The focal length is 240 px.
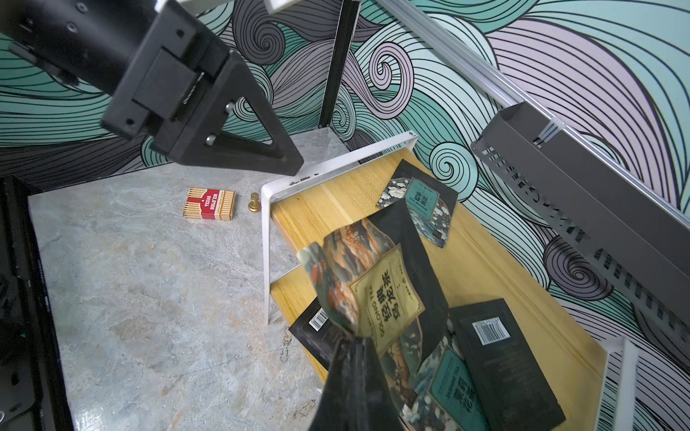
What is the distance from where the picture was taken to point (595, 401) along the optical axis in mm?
207

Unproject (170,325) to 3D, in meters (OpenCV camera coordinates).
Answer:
(-0.308, 0.180, 0.412)

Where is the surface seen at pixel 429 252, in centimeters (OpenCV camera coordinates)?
(7.6, 3.6, 23.7)

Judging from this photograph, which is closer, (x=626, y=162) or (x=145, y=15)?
(x=145, y=15)

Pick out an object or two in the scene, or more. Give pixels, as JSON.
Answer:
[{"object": "tan tea bag", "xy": [377, 295]}]

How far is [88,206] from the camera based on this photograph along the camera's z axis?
0.47m

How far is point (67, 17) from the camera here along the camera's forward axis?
3.86 inches

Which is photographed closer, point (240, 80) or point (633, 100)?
point (240, 80)

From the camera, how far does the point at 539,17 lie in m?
0.39

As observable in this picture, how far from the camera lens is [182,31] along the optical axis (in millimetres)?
113

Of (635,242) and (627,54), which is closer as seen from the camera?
(635,242)

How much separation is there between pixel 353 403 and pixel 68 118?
26.61 inches

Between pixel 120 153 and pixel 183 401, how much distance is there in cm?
49.7

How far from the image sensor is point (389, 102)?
65.2cm

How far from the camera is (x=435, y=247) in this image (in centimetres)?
24.4

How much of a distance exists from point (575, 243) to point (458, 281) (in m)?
0.22

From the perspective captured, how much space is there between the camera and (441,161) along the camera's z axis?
0.60m

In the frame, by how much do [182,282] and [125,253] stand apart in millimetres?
114
